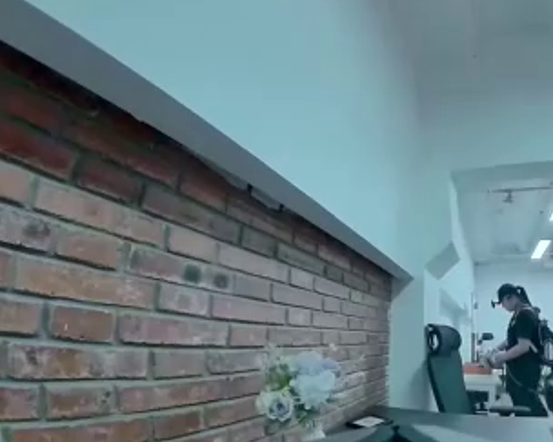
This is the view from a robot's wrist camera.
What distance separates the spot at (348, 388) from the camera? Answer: 2.9 feet
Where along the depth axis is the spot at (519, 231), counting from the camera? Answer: 11.2 feet
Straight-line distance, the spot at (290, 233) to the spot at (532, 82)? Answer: 6.2 feet
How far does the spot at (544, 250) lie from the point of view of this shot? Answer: 10.9 feet
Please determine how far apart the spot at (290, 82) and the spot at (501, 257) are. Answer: 17.8 feet
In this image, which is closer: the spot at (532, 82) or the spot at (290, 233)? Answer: the spot at (290, 233)
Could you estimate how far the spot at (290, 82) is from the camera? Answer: 2.2 feet
